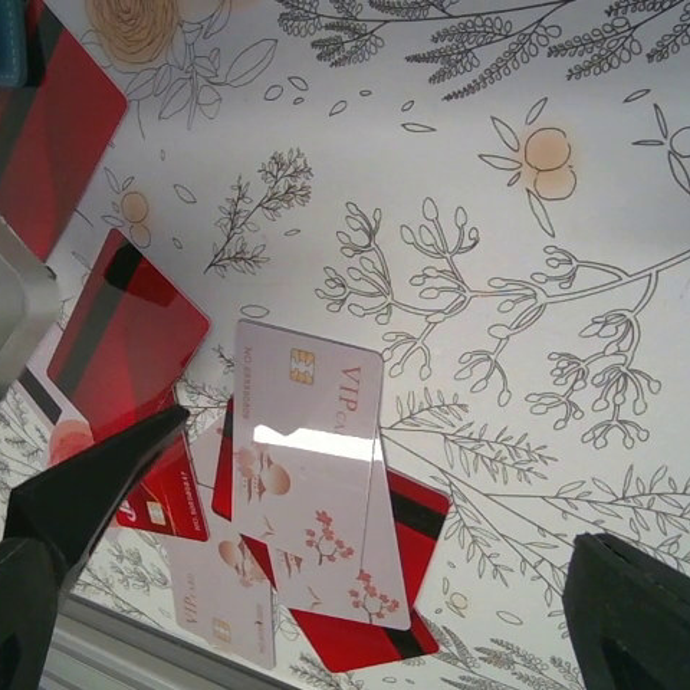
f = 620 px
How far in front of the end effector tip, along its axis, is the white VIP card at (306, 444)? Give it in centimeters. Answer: Roughly 10.6 cm ahead of the tips.
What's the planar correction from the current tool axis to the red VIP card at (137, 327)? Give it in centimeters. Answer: Aligning the claw with the red VIP card at (137, 327) in the tool frame takes 7.0 cm to the left and 2.3 cm down.
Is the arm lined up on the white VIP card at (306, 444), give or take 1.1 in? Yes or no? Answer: no
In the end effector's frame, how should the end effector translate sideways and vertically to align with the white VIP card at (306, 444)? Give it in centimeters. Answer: Shift 0.4 cm to the left and 4.9 cm down.
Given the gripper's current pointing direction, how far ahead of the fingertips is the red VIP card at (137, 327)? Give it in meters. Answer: Looks like 0.146 m.
